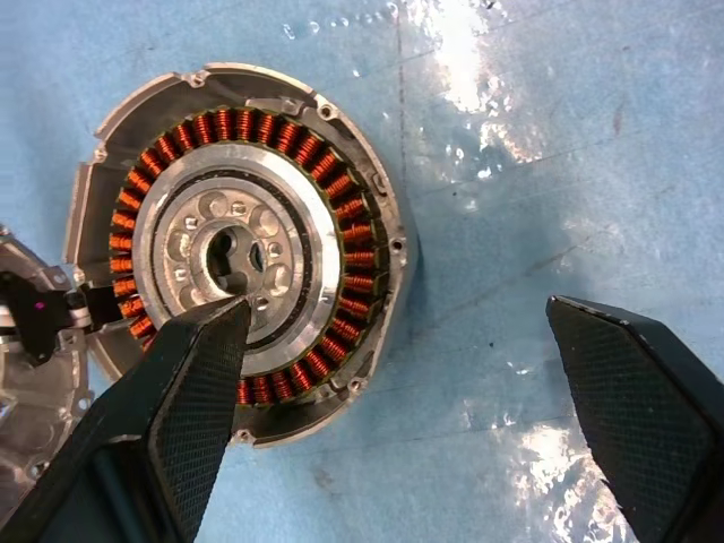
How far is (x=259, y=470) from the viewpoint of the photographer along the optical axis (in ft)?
0.502

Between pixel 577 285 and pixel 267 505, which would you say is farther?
pixel 267 505

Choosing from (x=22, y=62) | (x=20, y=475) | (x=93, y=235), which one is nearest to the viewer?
(x=20, y=475)

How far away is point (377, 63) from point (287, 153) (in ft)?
0.141

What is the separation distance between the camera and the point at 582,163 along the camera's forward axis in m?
0.116

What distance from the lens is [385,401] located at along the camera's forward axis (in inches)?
5.38

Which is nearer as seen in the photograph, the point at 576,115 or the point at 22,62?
the point at 576,115

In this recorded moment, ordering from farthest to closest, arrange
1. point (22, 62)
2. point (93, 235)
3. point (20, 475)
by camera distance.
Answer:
point (22, 62) > point (93, 235) > point (20, 475)

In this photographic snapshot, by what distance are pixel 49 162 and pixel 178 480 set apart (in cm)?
15.7

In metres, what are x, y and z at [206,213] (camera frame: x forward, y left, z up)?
(0.117, 0.041, 0.017)

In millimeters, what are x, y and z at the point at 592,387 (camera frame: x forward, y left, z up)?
(86, -44, -21)

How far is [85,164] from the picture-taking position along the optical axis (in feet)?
0.398

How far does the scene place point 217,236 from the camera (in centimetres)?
11.9

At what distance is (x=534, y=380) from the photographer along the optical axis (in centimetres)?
12.3

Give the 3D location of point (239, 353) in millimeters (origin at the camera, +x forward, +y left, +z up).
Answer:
(97, 27, -17)

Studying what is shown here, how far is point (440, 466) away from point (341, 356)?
0.168ft

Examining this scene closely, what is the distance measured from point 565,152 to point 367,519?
0.125 m

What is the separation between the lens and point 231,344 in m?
0.092

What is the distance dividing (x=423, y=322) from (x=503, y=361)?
0.080 feet

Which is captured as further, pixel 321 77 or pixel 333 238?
pixel 321 77

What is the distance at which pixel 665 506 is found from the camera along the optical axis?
0.066 m

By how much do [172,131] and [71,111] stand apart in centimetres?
7.5

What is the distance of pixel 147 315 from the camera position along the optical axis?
0.420 ft
